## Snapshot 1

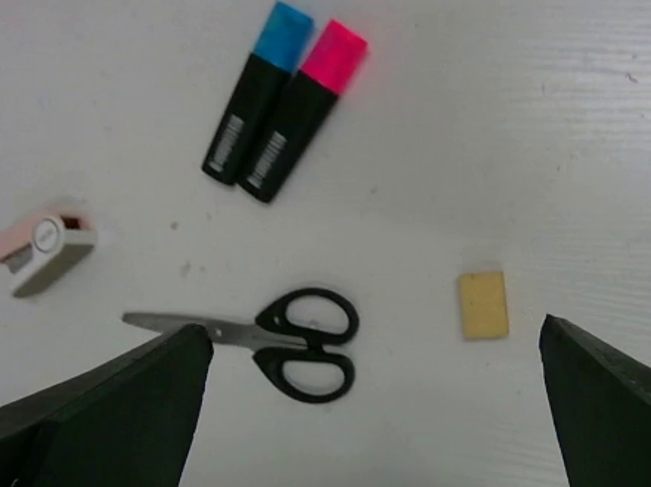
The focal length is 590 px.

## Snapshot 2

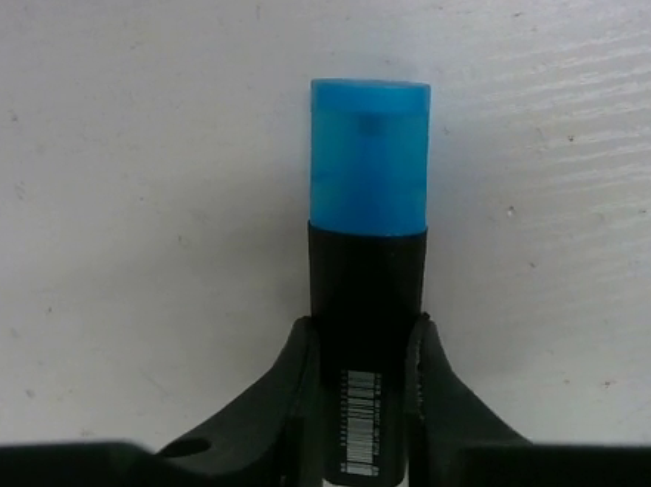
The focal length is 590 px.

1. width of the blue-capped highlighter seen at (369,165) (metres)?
0.025 meters.
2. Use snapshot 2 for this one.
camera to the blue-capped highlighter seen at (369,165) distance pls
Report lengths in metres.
0.121 meters.
